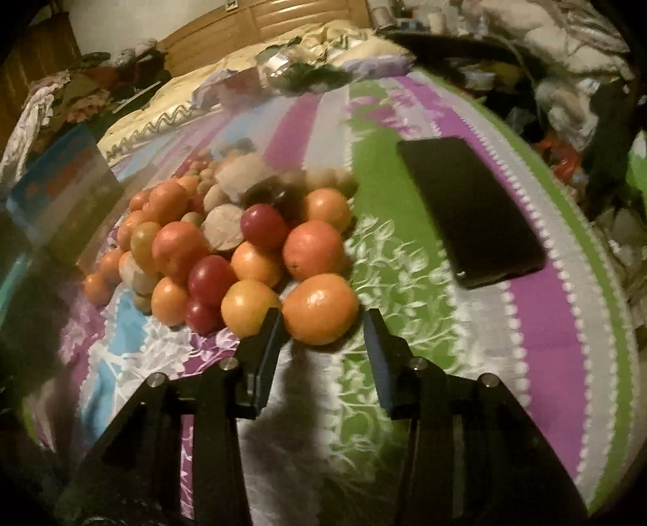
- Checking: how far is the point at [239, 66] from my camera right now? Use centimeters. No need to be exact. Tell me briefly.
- About 76 cm from the camera.
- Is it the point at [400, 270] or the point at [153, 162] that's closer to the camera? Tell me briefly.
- The closer one is the point at [400, 270].
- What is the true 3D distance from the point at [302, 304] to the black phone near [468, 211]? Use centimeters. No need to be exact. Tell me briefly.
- Roughly 13 cm in a straight line.
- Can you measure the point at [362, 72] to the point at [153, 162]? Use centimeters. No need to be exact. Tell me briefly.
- It comes to 52 cm.
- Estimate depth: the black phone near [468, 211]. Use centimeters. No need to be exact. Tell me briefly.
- 15 cm.
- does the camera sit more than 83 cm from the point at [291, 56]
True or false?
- false
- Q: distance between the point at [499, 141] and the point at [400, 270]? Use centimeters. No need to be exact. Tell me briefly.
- Roughly 20 cm in a straight line.
